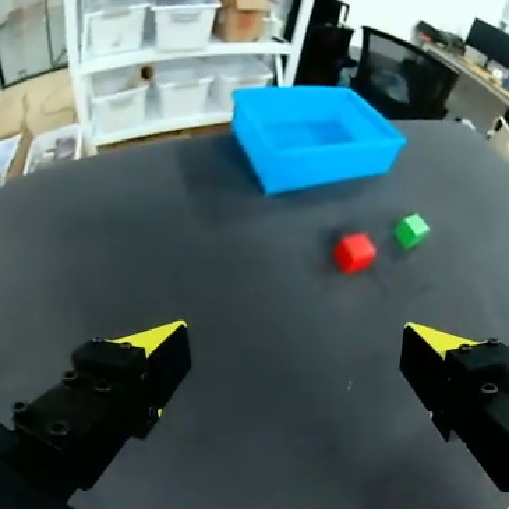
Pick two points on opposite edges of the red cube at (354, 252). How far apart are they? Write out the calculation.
True span ≈ 5.0 cm
Endpoints: (333, 260), (374, 246)
Span in the image = √((374 − 333)² + (260 − 246)²) = 43 px
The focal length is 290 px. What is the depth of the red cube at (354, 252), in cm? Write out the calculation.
Depth = focal length × true span / span in the image = 290 × 5.0 / 43 = 33.7 cm
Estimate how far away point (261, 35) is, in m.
1.341
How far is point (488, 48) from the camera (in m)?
2.158
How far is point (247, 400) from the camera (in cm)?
21.6
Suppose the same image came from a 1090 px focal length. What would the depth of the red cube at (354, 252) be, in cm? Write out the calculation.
Depth = focal length × true span / span in the image = 1090 × 5.0 / 43 = 126.7 cm
